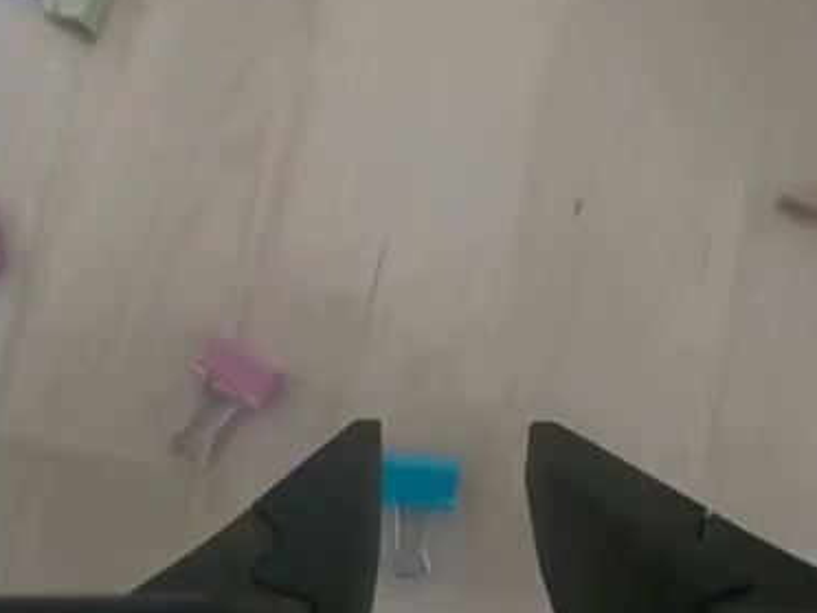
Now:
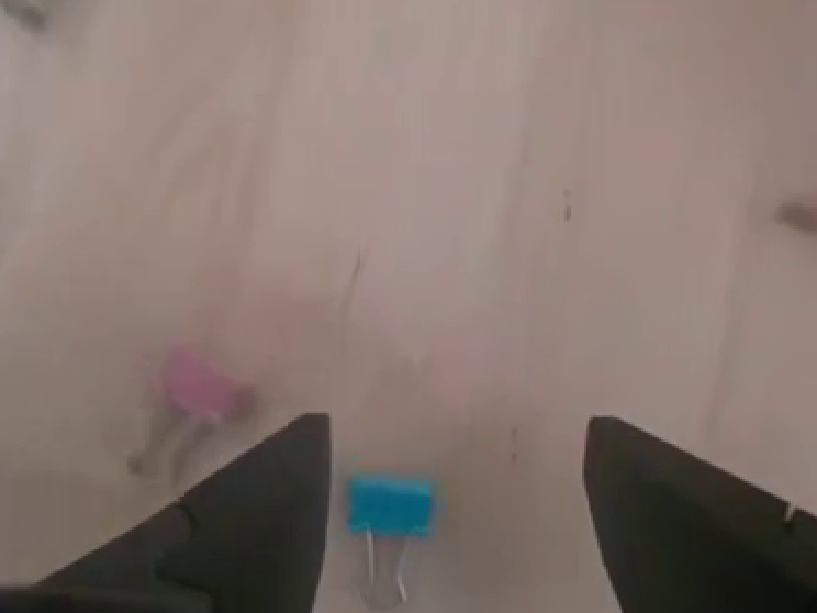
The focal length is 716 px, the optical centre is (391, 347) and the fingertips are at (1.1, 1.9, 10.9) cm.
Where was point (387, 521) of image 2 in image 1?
[413, 496]
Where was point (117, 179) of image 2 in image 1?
[158, 181]
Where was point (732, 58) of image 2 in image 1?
[733, 60]
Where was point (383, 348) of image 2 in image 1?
[406, 336]
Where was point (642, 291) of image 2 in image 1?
[647, 283]
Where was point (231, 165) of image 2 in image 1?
[262, 168]
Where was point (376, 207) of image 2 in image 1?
[397, 206]
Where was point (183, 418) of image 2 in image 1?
[221, 402]
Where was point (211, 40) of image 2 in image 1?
[243, 51]
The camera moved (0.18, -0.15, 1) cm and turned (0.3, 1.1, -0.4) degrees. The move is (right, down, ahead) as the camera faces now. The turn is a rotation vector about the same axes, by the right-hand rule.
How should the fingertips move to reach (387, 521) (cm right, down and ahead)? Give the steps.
In image 1: (413, 496)
Lens distortion: small
With the camera's turn undone = (413, 496) rotated by (-0.3, -1.1, 0.4) degrees = (398, 500)
Disparity in y = 500 - 521 = -21 px
Pixels from centre = 500 - 347 = 153 px
Depth = (focal length * move down - pixels from centre * move ahead) / disparity = (716 * (-0.15) - 153 * 1) / (-21) = (-107.4 - 153) / (-21) = -260.4 / (-21) = 12.4 cm
Right of the camera = (x - centre x) * depth / focal length = (387 - 391) * 12.4 / 716 = -0.1 cm
Down from the camera = (y - centre y) * depth / focal length = (521 - 347) * 12.4 / 716 = 3.0 cm
Offset = (right, down, depth) - fingertips = (-0.1, 3.0, 12.4) - (1.1, 1.9, 10.9) = (-1.2, 1.1, 1.5) cm
Is that point where the fingertips would close? maybe
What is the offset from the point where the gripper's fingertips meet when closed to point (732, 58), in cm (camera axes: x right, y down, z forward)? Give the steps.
In image 1: (733, 60)
Lens distortion: small
With the camera's turn undone = (733, 60) rotated by (-0.3, -1.1, 0.4) degrees = (718, 69)
Disparity in x = 718 - 732 = -14 px
Pixels from centre = 718 - 391 = 327 px
Depth = (focal length * move right - pixels from centre * move ahead) / disparity = (716 * 0.18 - 327 * 1) / (-14) = (128.88 - 327) / (-14) = -198.12 / (-14) = 14.2 cm
Right of the camera = (x - centre x) * depth / focal length = (732 - 391) * 14.2 / 716 = 6.8 cm
Down from the camera = (y - centre y) * depth / focal length = (58 - 347) * 14.2 / 716 = -5.7 cm
Offset = (right, down, depth) - fingertips = (6.8, -5.7, 14.2) - (1.1, 1.9, 10.9) = (5.7, -7.6, 3.3) cm
Is that point where the fingertips would close? no
